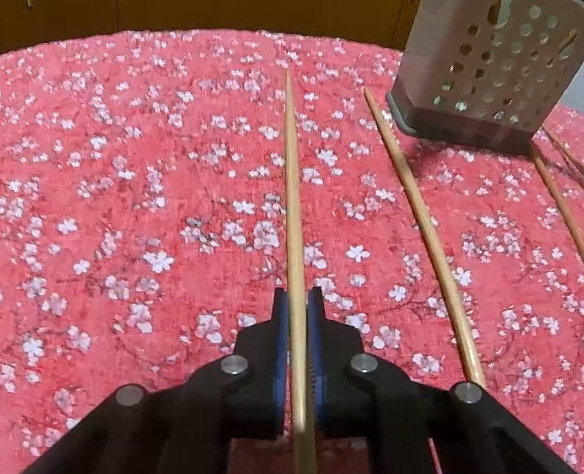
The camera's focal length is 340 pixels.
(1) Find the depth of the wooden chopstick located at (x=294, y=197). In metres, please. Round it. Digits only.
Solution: 0.16
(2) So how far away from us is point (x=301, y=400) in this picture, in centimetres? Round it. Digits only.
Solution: 10
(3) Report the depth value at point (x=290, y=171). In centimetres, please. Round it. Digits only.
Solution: 17
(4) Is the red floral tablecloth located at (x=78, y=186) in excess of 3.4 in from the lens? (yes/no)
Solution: Yes.
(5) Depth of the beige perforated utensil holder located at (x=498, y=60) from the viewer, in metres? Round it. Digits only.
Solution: 0.17
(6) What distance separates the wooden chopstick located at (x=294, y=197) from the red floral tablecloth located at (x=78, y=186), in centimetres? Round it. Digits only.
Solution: 12
